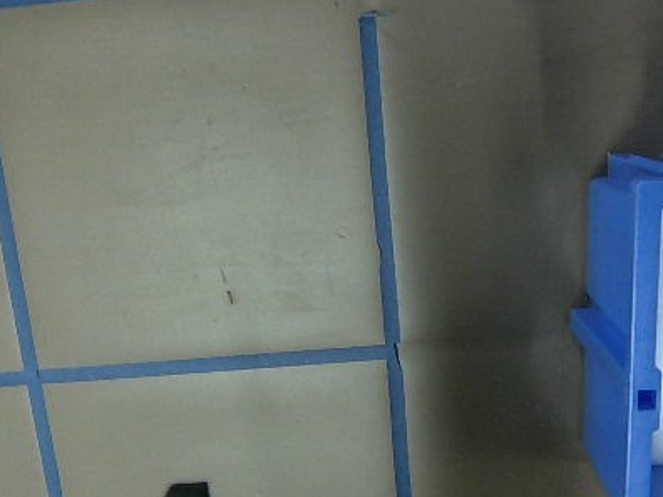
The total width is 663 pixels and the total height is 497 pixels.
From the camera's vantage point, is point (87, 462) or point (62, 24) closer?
point (62, 24)

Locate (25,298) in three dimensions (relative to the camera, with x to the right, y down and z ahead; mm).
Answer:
(-198, 33, 515)

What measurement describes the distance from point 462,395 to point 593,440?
85mm

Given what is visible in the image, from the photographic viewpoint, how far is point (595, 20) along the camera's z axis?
1.461ft

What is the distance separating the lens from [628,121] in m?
0.46

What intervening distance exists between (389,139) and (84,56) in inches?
7.54

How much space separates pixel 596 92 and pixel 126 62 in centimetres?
28.3

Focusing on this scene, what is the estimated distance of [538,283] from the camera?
0.48 m

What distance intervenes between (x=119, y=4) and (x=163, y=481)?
0.31 m

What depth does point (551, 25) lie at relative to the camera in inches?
17.66

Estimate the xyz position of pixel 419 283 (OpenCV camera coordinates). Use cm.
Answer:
(5.6, 2.2, 48.8)

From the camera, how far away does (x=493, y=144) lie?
1.528ft

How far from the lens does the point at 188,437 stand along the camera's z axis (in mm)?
524

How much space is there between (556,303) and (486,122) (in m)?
0.12

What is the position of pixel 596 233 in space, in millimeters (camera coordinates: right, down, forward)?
(158, -9, 455)

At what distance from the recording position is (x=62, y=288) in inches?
20.12

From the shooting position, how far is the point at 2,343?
52.3 centimetres

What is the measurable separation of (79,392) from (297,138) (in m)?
0.23

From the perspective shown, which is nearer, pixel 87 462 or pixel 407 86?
pixel 407 86

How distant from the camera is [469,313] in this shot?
48.9 centimetres

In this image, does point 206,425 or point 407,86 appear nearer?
point 407,86
